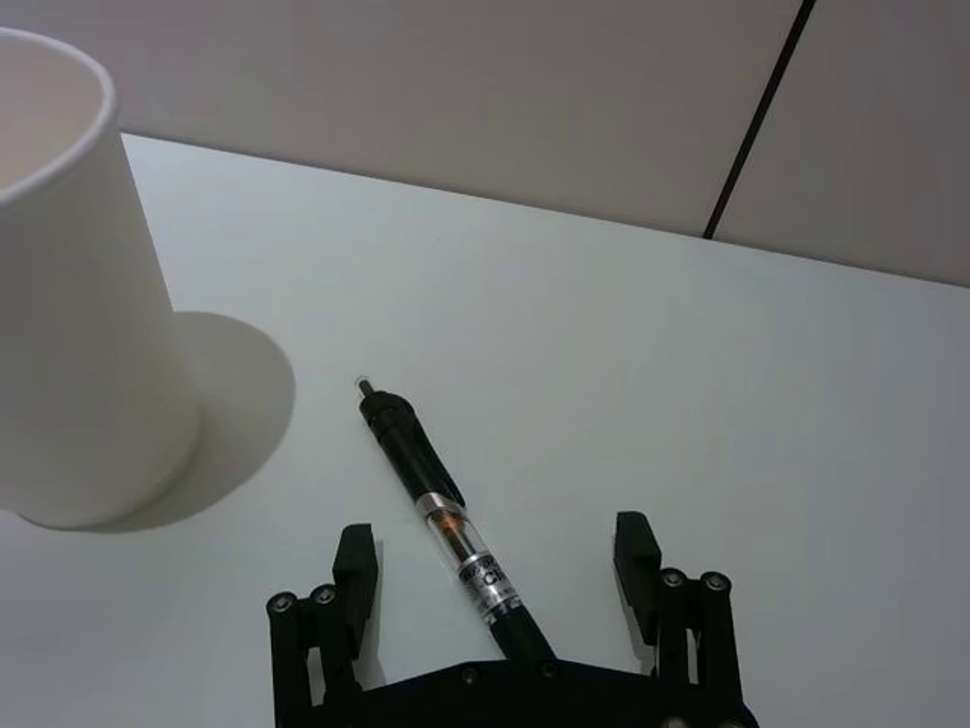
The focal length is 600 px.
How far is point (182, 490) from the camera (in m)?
0.196
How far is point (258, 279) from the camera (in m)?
0.257
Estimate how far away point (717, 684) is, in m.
0.126
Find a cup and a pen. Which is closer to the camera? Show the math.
Cup: at (99, 402), depth ≈ 14.8 cm
Pen: at (391, 420), depth ≈ 20.4 cm
Comparison: 14.8 < 20.4
Answer: cup
